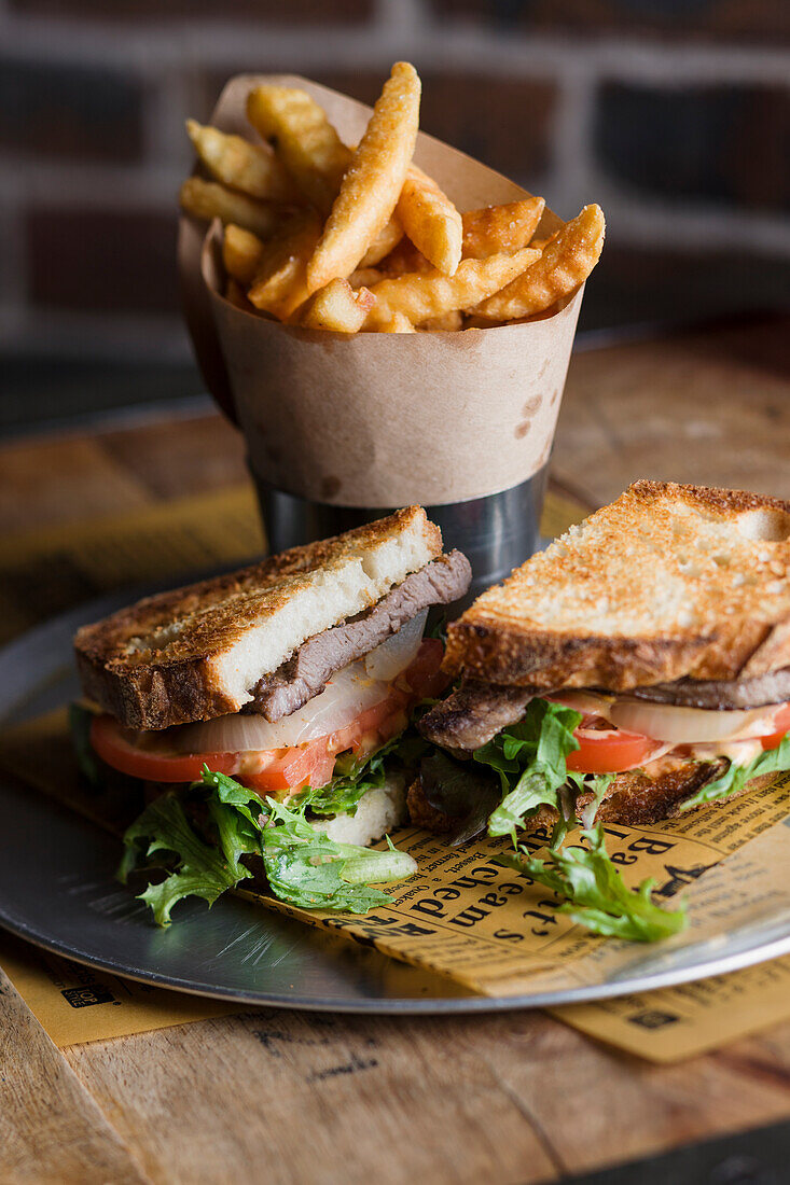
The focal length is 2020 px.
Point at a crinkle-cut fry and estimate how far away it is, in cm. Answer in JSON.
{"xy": [369, 180], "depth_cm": 56.7}
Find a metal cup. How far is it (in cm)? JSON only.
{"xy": [459, 525], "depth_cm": 61.0}
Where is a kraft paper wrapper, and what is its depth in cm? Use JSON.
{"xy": [378, 377], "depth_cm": 58.3}
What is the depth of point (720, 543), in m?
0.559
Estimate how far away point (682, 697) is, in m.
0.515
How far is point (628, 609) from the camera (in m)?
0.530
